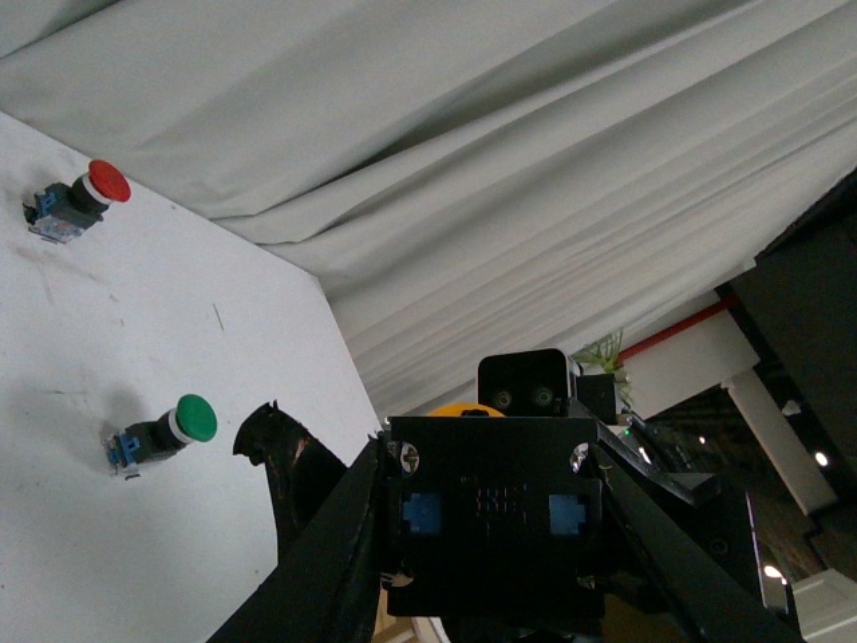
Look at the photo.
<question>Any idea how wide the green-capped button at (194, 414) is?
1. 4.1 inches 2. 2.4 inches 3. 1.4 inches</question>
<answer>3</answer>
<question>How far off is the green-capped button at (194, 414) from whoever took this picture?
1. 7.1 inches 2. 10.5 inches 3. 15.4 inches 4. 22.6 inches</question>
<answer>3</answer>
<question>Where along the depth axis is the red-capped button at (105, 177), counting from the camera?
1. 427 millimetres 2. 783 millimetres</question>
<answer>1</answer>
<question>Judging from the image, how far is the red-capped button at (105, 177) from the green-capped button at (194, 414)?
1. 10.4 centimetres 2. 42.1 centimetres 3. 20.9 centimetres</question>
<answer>3</answer>
